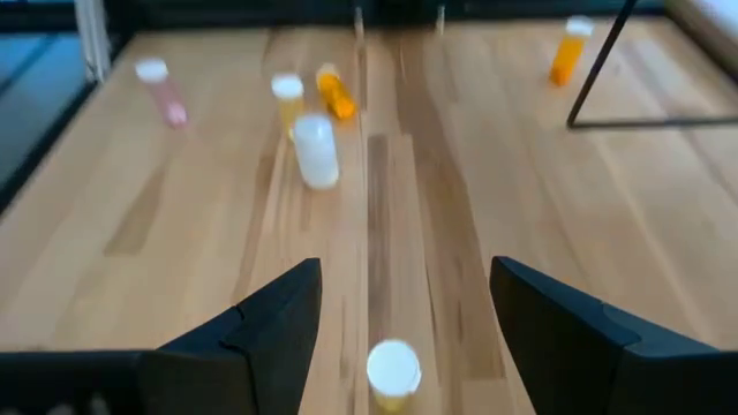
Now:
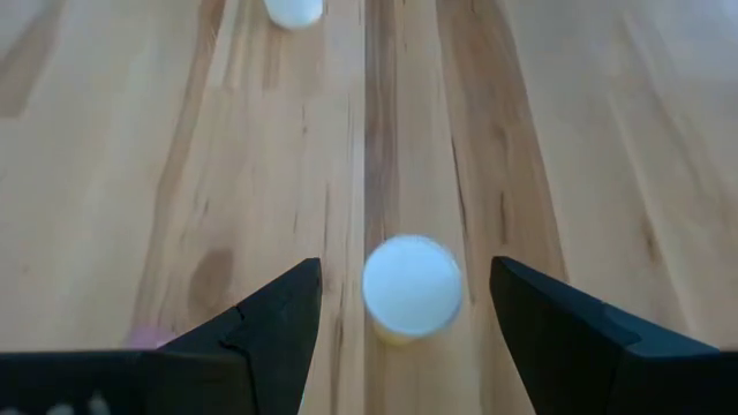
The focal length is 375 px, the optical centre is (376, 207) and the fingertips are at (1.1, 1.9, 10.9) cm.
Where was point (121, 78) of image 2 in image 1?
[204, 229]
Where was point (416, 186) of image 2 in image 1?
[402, 302]
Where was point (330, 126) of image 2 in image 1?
[345, 258]
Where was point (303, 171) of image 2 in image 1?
[327, 292]
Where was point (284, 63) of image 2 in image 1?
[314, 214]
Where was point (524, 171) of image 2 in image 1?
[474, 288]
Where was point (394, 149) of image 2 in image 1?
[388, 276]
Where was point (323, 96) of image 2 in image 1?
[340, 237]
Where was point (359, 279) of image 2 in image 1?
[364, 369]
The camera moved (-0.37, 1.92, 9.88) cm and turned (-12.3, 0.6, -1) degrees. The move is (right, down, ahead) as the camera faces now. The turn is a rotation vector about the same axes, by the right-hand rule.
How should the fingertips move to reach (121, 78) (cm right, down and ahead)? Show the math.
In image 1: (204, 229)
Lens distortion: small
With the camera's turn undone = (204, 229) rotated by (12.3, -0.6, 1) degrees = (198, 145)
Shift in x = 198 - 121 = 77 px
Pixels from centre = 198 - 376 = -178 px
Depth = (focal length * move right - pixels from centre * move ahead) / shift = (375 * (-0.37) - (-178) * 9.88) / 77 = (-138.75 - (-1758.64)) / 77 = 1619.89 / 77 = 21.0 cm
Right of the camera ~ -14.5 cm
Down from the camera ~ -7.3 cm
Offset = (right, down, depth) - fingertips = (-14.5, -7.3, 21.0) - (1.1, 1.9, 10.9) = (-15.6, -9.2, 10.1) cm
Between the fingers? no
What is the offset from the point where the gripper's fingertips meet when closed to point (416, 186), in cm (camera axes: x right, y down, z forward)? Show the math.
In image 1: (402, 302)
Lens distortion: small
With the camera's turn undone = (402, 302) rotated by (12.3, -0.6, 1) degrees = (396, 220)
Shift in y = 220 - 186 = 34 px
Pixels from centre = 220 - 207 = 13 px
Depth = (focal length * move down - pixels from centre * move ahead) / shift = (375 * 1.92 - 13 * 9.88) / 34 = (720 - 128.44) / 34 = 591.56 / 34 = 17.4 cm
Right of the camera = (x - centre x) * depth / focal length = (416 - 376) * 17.4 / 375 = 1.9 cm
Down from the camera = (y - centre y) * depth / focal length = (186 - 207) * 17.4 / 375 = -1.0 cm
Offset = (right, down, depth) - fingertips = (1.9, -1.0, 17.4) - (1.1, 1.9, 10.9) = (0.8, -2.9, 6.5) cm
Between the fingers? no
